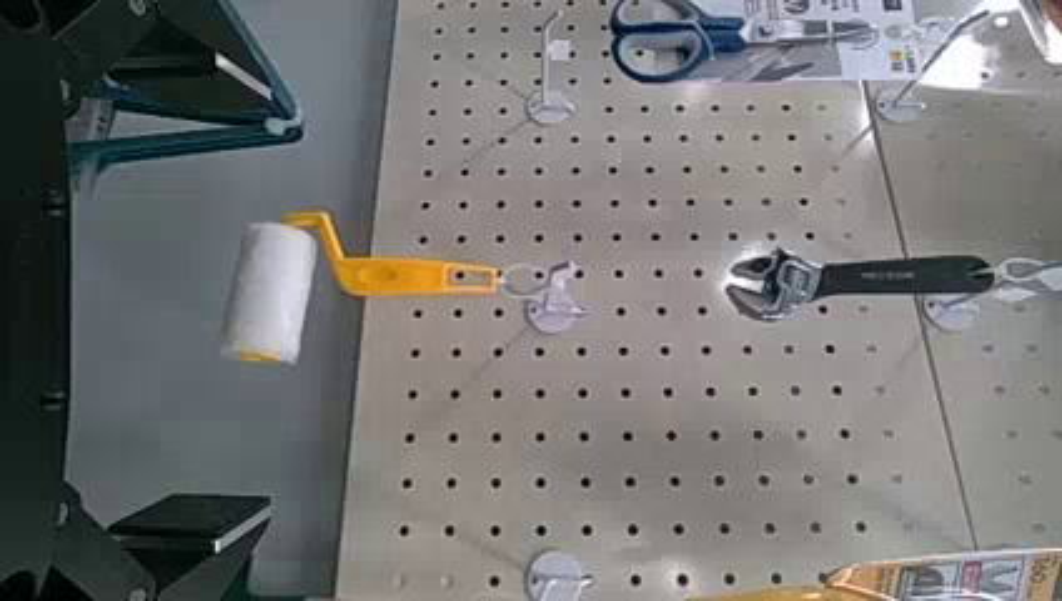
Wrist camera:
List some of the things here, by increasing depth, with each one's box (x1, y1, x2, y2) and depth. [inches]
yellow paint roller: [223, 213, 498, 363]; 12.2 in
blue scissors: [611, 0, 874, 83]; 13.9 in
metal pegboard hook: [501, 260, 586, 333]; 15.2 in
metal pegboard hook: [874, 10, 989, 123]; 17.1 in
metal pegboard hook: [526, 10, 576, 125]; 17.4 in

